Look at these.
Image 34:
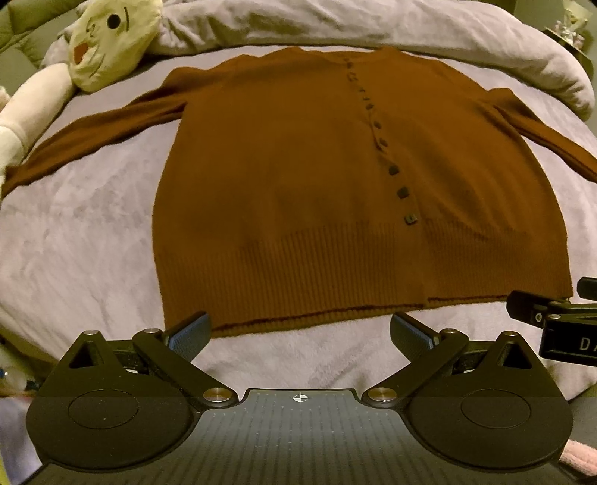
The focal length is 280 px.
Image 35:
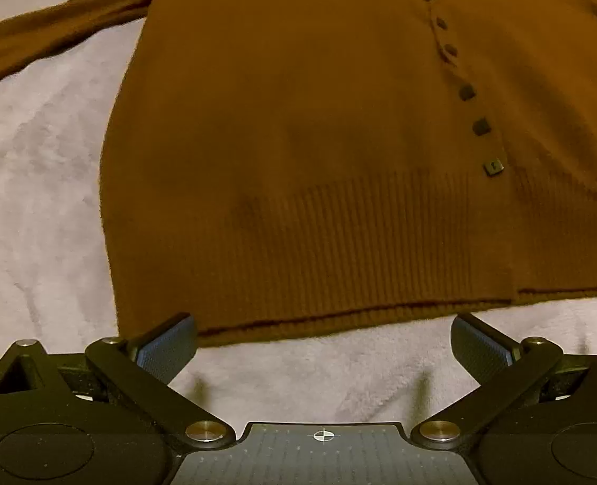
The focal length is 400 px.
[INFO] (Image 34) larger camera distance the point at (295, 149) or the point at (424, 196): point at (295, 149)
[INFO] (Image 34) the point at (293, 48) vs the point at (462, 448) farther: point at (293, 48)
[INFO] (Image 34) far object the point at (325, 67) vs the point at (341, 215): point at (325, 67)
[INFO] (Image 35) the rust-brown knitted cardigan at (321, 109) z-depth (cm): 23.0
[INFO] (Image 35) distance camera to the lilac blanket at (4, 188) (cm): 24.3
